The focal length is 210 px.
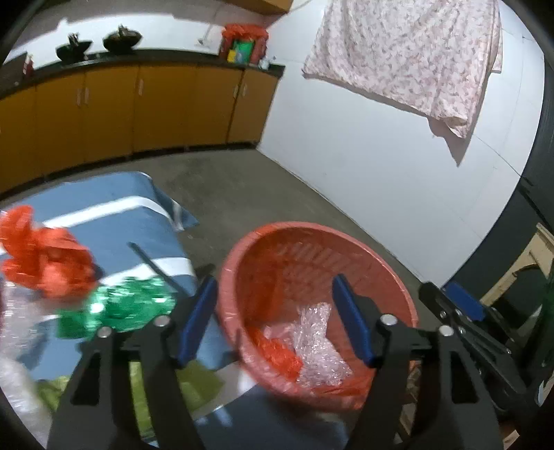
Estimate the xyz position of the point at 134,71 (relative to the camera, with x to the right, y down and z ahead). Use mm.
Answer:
(-865, -954, 812)

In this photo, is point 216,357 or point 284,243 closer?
point 216,357

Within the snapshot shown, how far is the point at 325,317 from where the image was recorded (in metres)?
0.37

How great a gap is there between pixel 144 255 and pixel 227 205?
3.271 feet

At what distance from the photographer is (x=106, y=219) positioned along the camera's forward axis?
8.33 inches

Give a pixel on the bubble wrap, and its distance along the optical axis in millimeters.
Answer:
(319, 350), 323 millimeters

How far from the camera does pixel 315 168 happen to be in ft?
5.06

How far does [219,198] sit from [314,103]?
38.80 inches

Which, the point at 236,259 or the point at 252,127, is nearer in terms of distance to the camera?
the point at 236,259

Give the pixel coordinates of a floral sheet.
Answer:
(409, 52)

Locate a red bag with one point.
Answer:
(42,256)

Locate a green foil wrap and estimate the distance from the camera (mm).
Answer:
(118, 308), 121 mm

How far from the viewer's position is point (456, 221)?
881 mm

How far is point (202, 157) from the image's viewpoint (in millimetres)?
1552

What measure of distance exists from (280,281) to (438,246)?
1.14m

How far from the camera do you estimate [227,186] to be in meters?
1.32

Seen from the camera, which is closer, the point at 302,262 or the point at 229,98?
the point at 302,262

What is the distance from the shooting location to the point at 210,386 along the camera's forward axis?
0.395 feet

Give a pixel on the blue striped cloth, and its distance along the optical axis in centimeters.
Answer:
(104, 215), 21.6 centimeters

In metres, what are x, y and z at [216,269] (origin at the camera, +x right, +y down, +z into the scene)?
(-0.243, 0.171, 0.825)

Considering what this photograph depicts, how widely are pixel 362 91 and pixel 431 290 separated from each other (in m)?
1.38

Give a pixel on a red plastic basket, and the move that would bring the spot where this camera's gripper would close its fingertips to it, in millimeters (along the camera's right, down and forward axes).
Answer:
[358, 259], offset (139, 21, 209)

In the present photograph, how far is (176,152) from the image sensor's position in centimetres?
150.1
